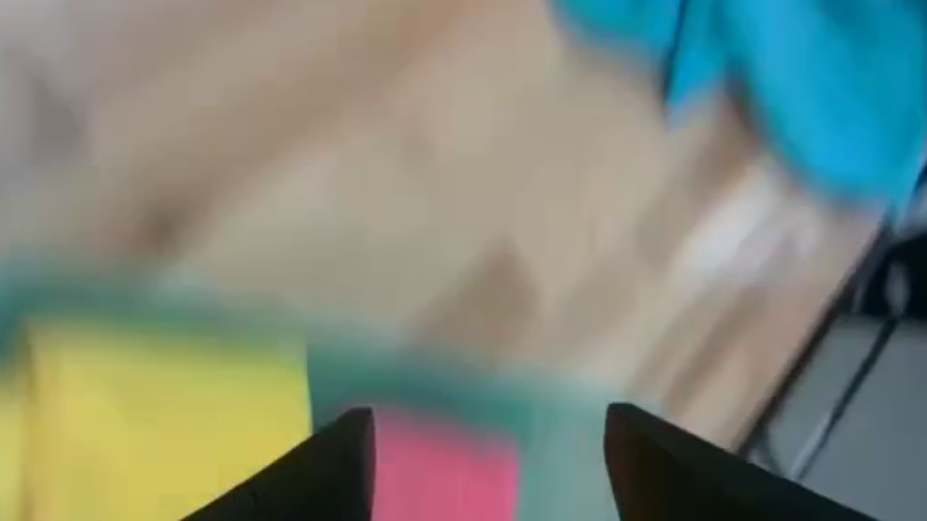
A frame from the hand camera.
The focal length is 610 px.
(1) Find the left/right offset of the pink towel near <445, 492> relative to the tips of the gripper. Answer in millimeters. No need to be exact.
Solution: My estimate is 4 millimeters to the left.
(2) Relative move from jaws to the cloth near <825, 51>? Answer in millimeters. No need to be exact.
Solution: 241 millimeters to the right, 92 millimeters up and 324 millimeters forward, relative to the hand.
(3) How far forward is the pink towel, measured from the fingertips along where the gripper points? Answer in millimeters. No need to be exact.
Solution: 147 millimeters along the approach axis.
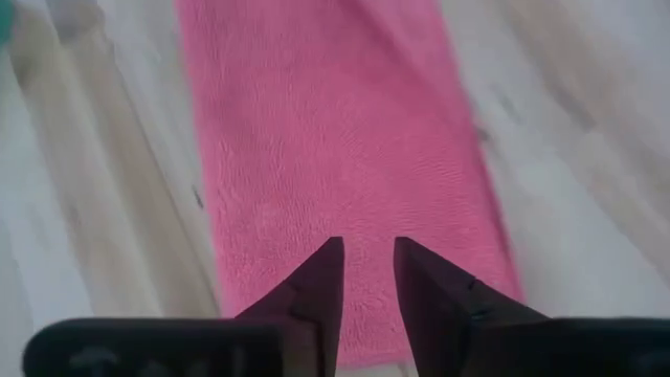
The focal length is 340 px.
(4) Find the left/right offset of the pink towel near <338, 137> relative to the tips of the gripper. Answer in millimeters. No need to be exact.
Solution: My estimate is 9 millimeters to the left.
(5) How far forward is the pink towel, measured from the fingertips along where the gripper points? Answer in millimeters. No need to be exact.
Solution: 99 millimeters along the approach axis.
